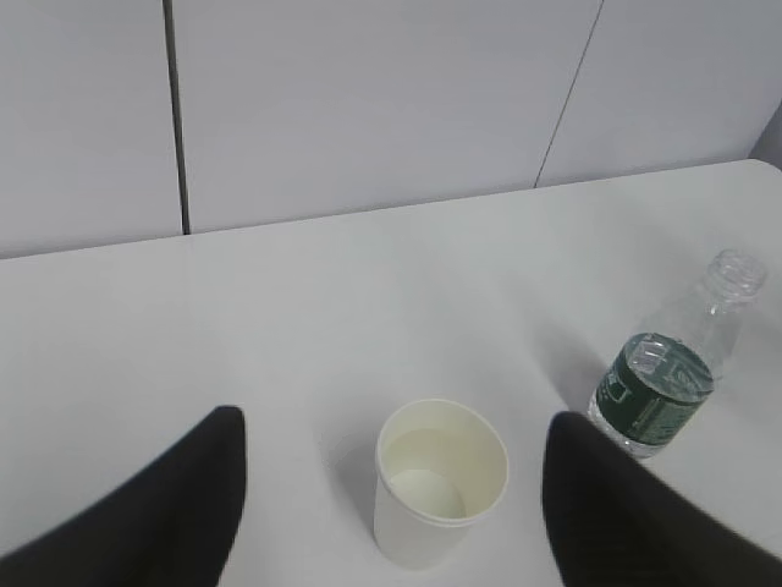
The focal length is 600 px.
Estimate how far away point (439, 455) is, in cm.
36.9
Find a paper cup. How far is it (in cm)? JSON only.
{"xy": [441, 457], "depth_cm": 36.9}
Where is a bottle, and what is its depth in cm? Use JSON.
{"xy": [666, 369], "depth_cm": 39.4}
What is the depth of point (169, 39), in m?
0.44
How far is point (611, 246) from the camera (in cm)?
63.4
